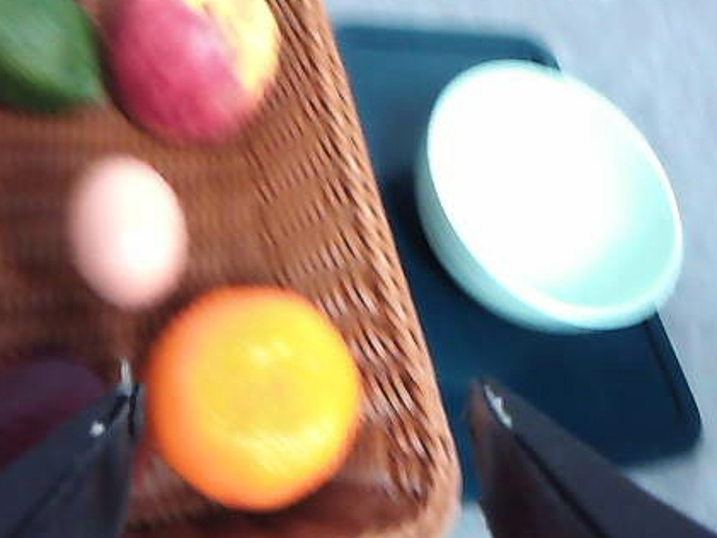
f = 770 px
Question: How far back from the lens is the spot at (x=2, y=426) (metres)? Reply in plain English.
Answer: The estimated depth of the spot at (x=2, y=426) from the camera is 0.23 m.

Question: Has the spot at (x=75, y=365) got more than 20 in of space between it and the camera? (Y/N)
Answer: N

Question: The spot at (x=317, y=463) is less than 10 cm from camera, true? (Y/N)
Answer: N

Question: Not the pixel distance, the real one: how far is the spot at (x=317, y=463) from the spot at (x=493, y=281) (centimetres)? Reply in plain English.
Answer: The distance separating the spot at (x=317, y=463) and the spot at (x=493, y=281) is roughly 12 cm.

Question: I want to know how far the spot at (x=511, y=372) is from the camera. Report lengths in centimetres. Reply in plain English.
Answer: The camera is separated from the spot at (x=511, y=372) by 40 cm.

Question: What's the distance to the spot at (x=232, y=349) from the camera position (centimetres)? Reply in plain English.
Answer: The estimated depth of the spot at (x=232, y=349) from the camera is 27 cm.

